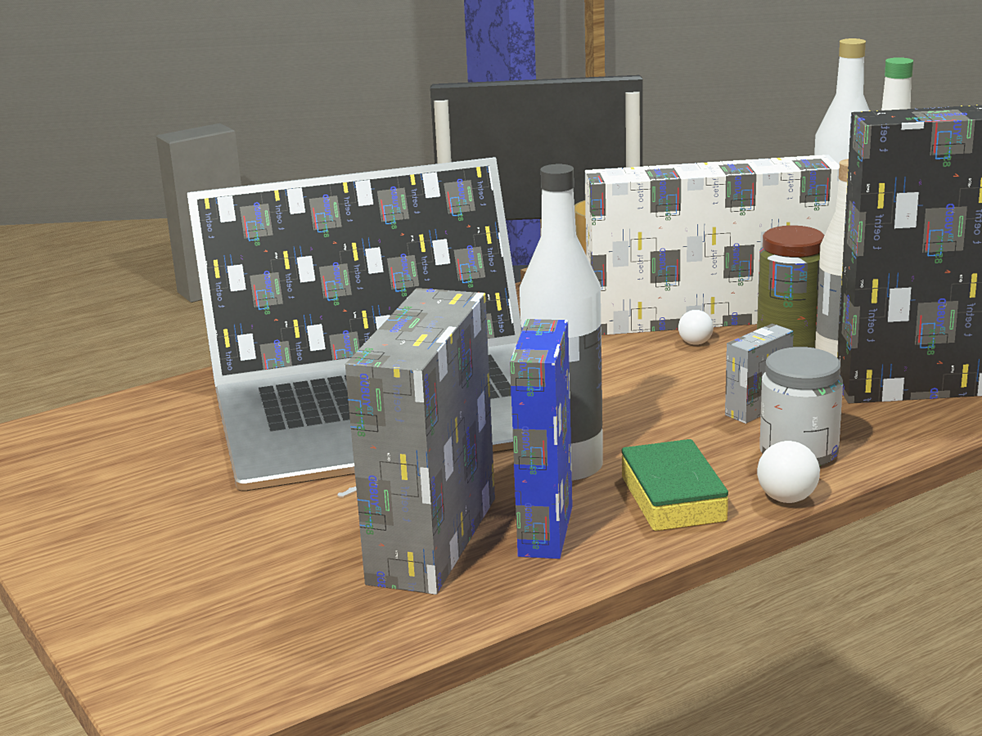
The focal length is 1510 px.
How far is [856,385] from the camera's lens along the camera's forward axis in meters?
1.579

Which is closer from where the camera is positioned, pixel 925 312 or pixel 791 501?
pixel 791 501

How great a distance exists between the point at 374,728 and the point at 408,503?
1.347 meters

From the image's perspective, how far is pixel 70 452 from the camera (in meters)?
1.560

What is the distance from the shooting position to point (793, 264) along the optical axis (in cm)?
164.9

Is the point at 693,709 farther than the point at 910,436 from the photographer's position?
Yes

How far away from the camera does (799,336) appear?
5.523 feet

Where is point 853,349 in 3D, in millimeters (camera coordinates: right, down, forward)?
(374, -19, 1561)

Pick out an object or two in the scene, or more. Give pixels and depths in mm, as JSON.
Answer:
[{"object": "sponge", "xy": [674, 485], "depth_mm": 1378}]

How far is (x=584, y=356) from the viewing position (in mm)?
1413

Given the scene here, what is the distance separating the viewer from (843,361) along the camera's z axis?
1597 millimetres

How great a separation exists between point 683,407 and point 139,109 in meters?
3.633

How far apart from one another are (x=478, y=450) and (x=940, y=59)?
3.884 m

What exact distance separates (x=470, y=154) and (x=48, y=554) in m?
1.809

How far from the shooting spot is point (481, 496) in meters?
1.390

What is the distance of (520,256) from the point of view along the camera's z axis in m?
4.369

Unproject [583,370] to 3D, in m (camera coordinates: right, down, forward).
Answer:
(0.087, 0.003, 1.418)

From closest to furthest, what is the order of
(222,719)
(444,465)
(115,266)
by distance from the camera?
(222,719) → (444,465) → (115,266)
